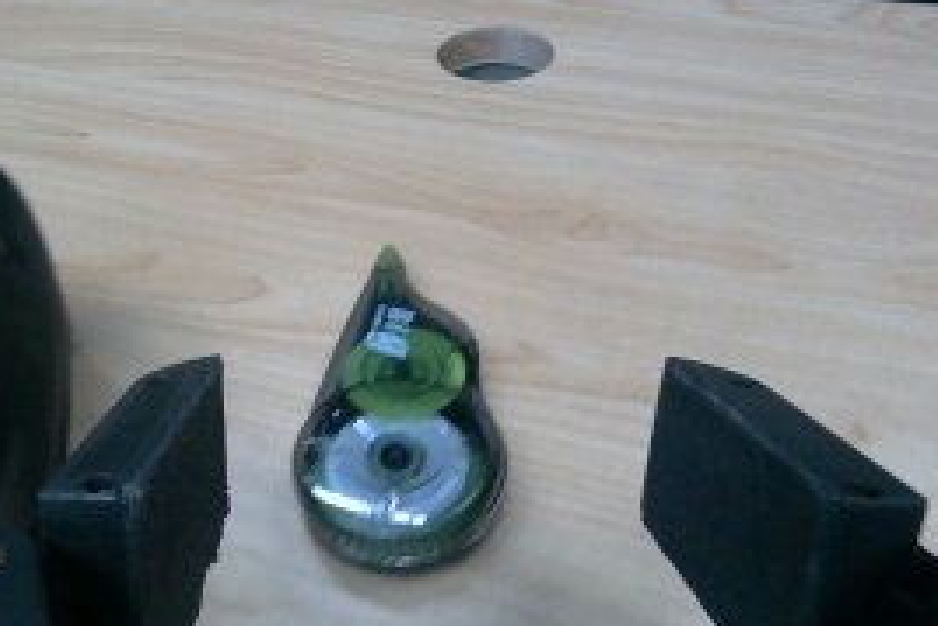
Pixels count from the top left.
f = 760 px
how wide would u say the correction tape is
Measure in centimetres. Number only.
Answer:
4.9
distance camera the correction tape
Measure in centimetres. Number only.
Answer:
17.3
